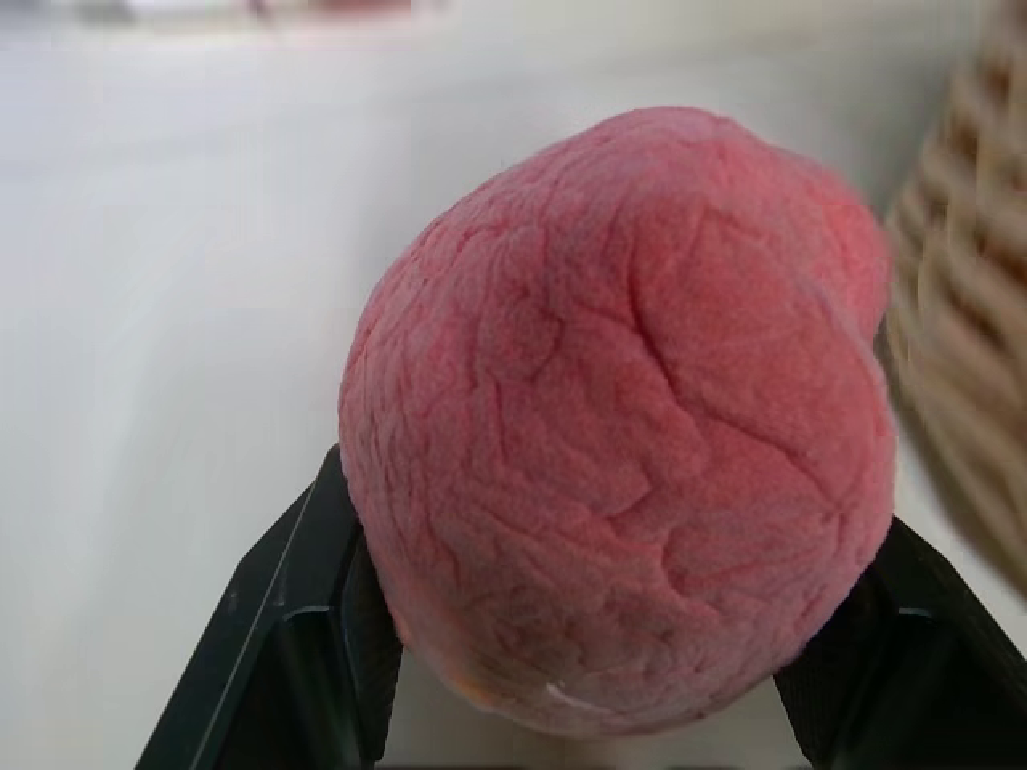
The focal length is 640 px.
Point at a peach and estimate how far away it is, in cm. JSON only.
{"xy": [626, 417], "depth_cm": 5.4}
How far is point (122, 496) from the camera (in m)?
0.121
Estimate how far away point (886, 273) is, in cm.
6.9
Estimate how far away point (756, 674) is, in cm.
6.2
